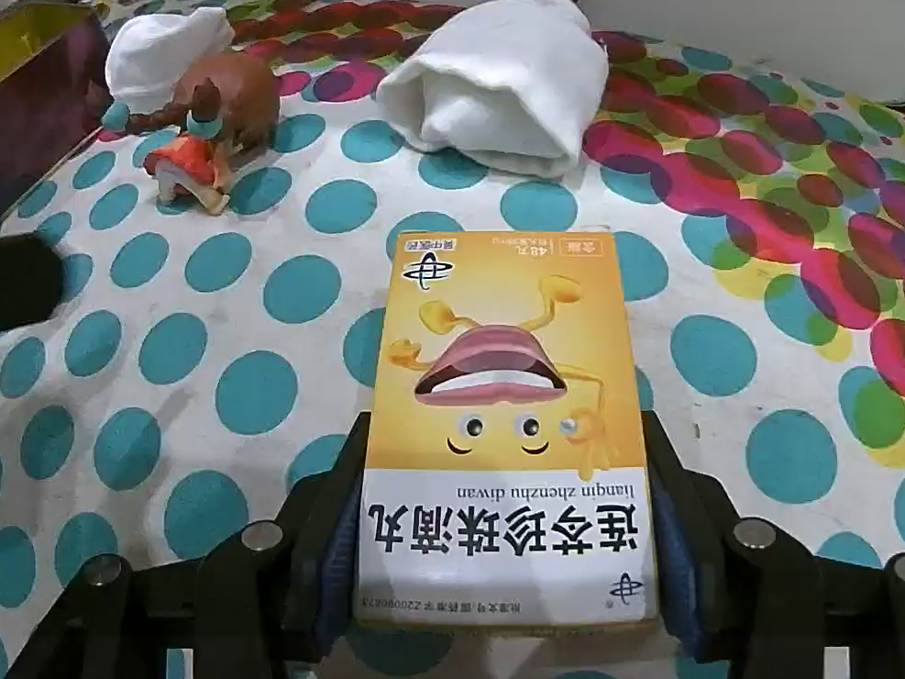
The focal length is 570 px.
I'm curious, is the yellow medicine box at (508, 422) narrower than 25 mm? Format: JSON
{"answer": false}

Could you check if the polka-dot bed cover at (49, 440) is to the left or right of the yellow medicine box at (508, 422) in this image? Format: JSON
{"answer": "left"}

